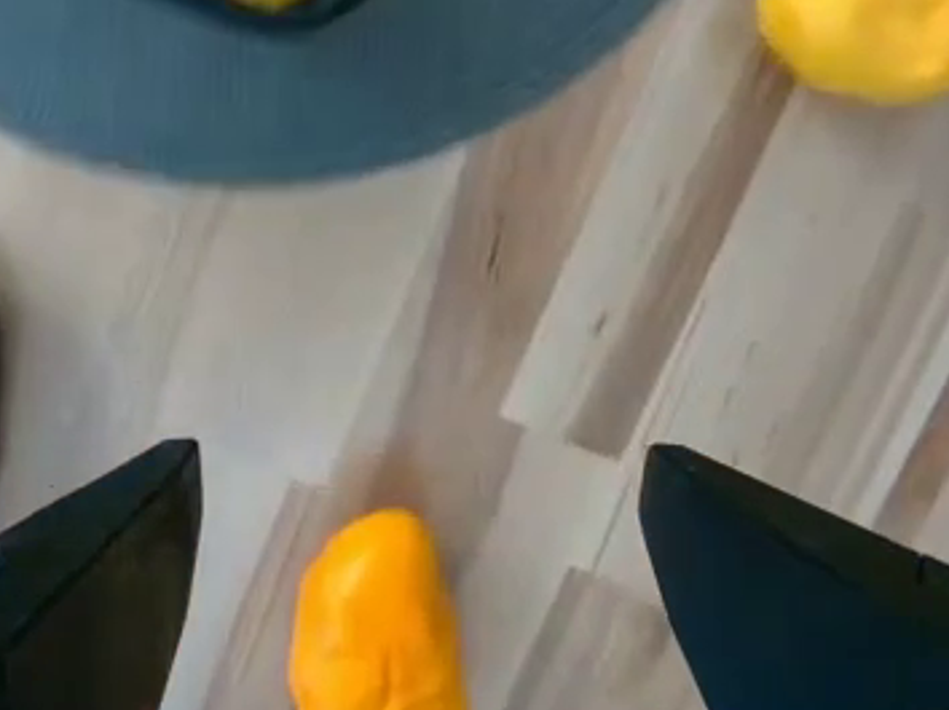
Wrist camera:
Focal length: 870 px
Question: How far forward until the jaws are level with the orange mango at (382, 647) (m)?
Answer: 0.111 metres.

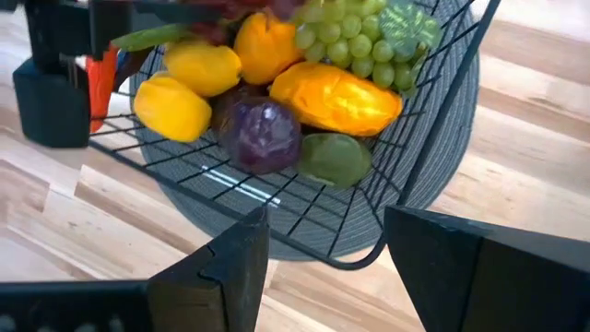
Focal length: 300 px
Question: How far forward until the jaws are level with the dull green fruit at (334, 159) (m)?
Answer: 0.151 metres.

